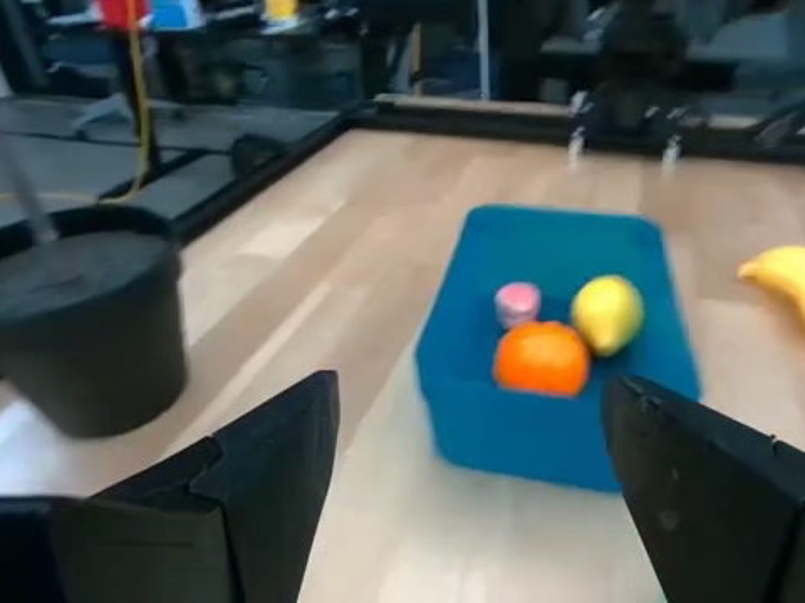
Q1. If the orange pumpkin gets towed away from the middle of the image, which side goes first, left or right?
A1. Right.

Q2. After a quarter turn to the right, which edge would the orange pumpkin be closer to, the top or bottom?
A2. Bottom.

